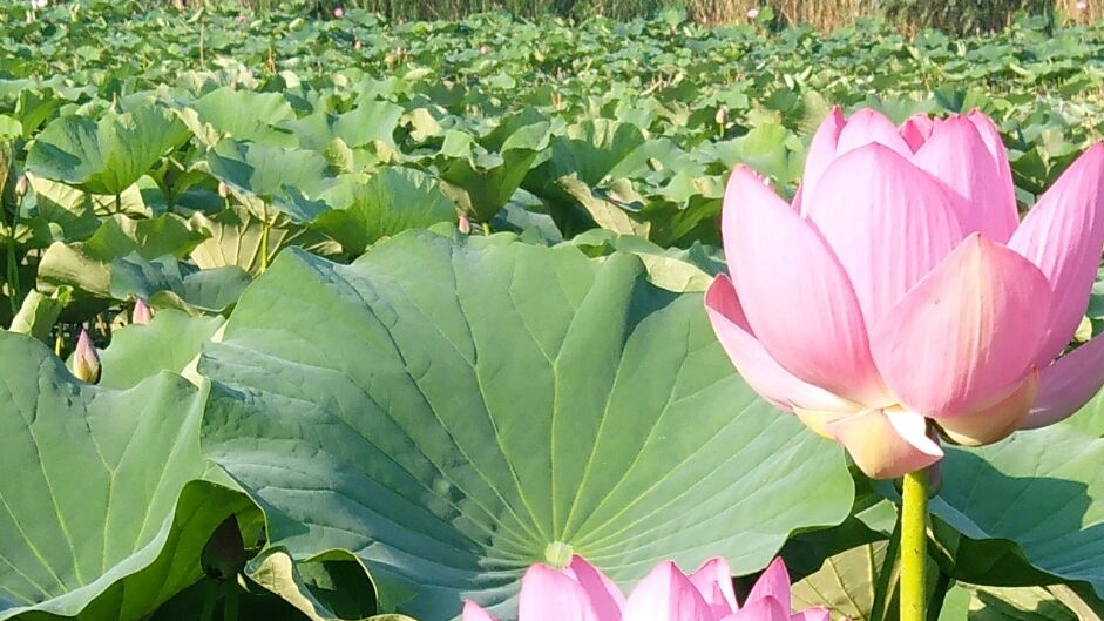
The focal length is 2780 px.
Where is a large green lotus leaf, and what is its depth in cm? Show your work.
Location: (501, 422)
Edges: (212, 377), (844, 467)
Apparent size = √((844 - 212)² + (467 - 377)²) = 638 px
Actual size ≈ 46.2 cm
Distance = focal length · actual size / apparent size = 2780 · 46.2 / 638 = 201.3 cm
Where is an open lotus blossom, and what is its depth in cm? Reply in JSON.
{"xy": [916, 289], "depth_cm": 122.7}
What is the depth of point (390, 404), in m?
2.01
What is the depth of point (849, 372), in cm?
127.5
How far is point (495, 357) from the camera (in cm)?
208.0
